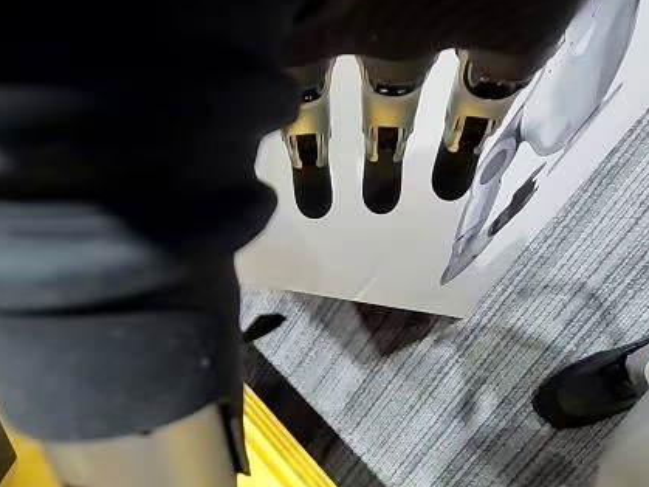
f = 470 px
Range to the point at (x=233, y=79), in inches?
About 2 inches

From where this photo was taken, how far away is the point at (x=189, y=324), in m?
About 0.06 meters

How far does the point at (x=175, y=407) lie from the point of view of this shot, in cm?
About 6 centimeters

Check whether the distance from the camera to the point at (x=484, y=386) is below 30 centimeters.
No

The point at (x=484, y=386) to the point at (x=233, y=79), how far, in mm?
About 595 millimeters

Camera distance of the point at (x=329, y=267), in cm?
About 28 centimeters

